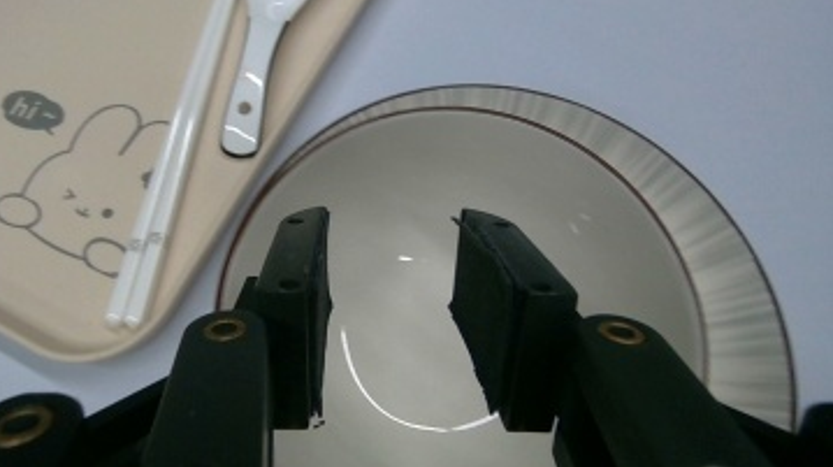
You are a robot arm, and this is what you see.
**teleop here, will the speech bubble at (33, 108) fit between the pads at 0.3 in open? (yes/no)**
No

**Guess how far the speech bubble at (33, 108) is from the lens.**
Roughly 23 cm

